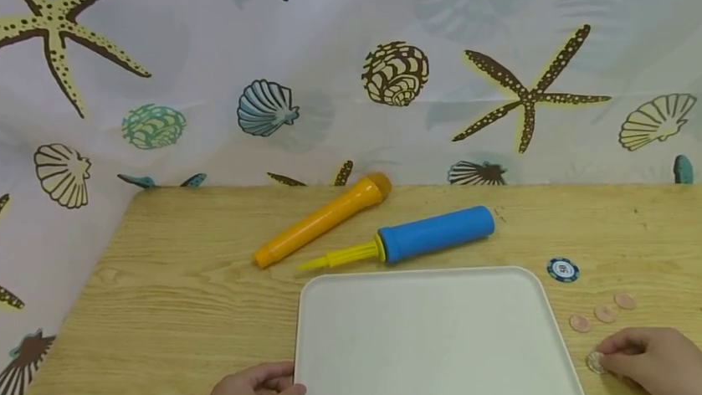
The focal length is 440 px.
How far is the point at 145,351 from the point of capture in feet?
1.78

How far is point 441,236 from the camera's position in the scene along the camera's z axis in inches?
23.51

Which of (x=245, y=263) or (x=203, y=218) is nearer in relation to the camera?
(x=245, y=263)

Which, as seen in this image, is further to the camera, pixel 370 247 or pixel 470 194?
pixel 470 194

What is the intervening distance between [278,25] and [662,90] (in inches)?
19.38

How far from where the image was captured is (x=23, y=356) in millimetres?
528

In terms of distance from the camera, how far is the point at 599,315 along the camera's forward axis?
21.52 inches

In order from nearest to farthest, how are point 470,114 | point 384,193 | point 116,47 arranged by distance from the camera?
point 116,47 → point 470,114 → point 384,193

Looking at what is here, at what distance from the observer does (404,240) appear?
0.59m

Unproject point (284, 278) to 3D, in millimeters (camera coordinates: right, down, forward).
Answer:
(-88, 118, 604)

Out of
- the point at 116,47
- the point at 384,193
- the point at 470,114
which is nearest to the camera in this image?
the point at 116,47

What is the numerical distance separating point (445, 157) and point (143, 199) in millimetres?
488

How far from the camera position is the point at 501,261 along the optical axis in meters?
0.61

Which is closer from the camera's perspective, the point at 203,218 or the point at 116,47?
the point at 116,47

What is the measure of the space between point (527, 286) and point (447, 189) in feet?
0.69

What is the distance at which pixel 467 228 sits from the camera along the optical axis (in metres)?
0.60

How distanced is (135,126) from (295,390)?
16.43 inches

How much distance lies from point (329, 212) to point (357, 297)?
0.470 feet

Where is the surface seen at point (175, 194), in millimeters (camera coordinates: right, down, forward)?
(-287, -7, 740)

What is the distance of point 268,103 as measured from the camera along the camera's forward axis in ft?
1.83

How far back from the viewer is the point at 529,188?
2.299ft

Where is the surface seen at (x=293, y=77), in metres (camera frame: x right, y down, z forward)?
(-0.072, -0.168, 0.552)

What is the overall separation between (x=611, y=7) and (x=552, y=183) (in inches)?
12.35
